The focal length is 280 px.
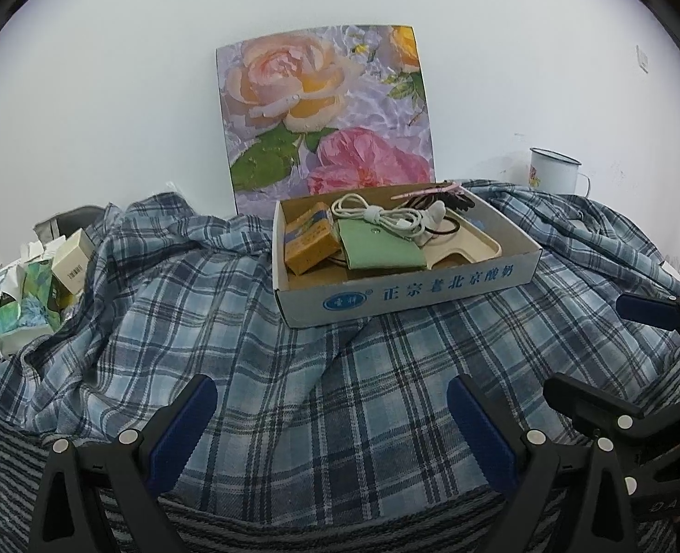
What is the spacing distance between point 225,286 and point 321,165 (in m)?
0.214

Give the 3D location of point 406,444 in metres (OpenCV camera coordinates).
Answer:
(0.037, 0.091, 0.133)

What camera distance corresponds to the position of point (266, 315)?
0.737ft

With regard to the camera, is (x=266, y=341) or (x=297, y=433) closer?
(x=297, y=433)

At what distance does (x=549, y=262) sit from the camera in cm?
26.0

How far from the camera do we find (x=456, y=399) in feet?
0.305

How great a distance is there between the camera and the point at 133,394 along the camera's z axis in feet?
0.554

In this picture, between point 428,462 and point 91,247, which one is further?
point 91,247

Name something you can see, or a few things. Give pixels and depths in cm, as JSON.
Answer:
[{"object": "striped cloth", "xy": [333, 537], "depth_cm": 8.4}]

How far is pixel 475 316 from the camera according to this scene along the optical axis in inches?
8.26

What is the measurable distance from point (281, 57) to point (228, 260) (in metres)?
0.297

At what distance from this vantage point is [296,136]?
355 mm

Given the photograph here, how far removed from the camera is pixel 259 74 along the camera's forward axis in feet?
1.037

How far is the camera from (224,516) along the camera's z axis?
0.311 feet

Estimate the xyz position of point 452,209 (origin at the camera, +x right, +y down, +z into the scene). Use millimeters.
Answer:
(125, -76, 294)

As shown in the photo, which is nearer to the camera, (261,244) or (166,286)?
(166,286)

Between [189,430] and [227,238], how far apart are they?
0.269 m

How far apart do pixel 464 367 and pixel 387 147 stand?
313 millimetres
